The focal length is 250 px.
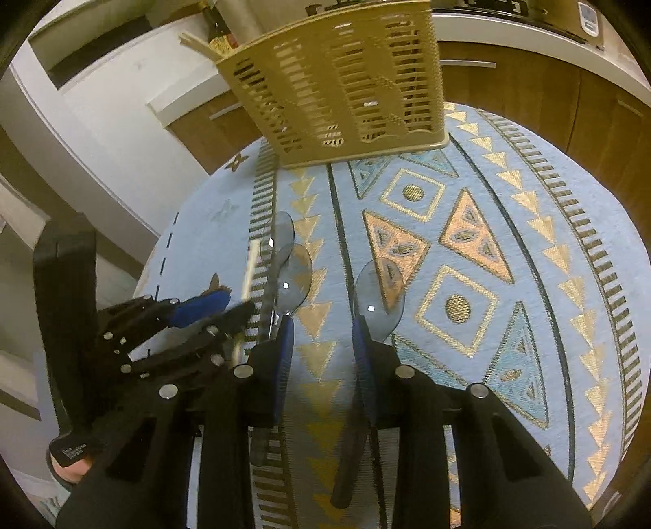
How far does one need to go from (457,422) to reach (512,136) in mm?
269

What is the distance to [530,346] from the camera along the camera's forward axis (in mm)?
109

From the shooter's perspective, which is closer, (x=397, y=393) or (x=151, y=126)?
(x=397, y=393)

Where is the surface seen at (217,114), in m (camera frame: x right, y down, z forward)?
(-0.249, -0.352, 0.470)

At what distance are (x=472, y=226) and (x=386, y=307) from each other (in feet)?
0.291

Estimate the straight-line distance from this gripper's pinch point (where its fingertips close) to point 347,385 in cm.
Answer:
4.3

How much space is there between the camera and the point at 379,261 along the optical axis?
175mm

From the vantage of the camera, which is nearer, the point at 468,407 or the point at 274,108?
the point at 468,407

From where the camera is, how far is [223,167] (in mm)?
332

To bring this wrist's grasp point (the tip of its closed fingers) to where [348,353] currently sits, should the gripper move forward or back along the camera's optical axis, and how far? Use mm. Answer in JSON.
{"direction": "forward", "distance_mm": 23}

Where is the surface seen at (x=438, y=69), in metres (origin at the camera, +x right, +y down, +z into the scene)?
(0.089, -0.153, 0.135)

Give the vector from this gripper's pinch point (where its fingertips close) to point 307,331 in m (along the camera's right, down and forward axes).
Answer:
(-0.013, 0.010, 0.040)

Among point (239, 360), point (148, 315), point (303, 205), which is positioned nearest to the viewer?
point (148, 315)

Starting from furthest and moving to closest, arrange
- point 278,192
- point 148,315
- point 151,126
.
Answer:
point 151,126
point 278,192
point 148,315

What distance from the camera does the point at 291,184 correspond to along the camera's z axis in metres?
0.250

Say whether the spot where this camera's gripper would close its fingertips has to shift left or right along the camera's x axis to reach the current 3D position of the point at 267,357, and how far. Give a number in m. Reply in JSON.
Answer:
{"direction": "left", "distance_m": 0.023}

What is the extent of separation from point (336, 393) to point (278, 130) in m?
0.233

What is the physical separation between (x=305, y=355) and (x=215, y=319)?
2.64 inches

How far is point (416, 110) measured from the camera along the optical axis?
177mm

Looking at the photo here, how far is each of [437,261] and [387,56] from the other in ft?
0.517

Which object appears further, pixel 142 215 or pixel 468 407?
pixel 142 215

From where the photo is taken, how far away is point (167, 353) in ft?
0.381

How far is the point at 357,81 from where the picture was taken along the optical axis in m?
0.159

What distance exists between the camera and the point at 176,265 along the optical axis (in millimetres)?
263

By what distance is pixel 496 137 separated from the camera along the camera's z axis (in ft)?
0.612

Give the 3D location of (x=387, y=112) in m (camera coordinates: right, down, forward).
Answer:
(0.055, -0.131, 0.181)

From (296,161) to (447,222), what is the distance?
0.555 feet
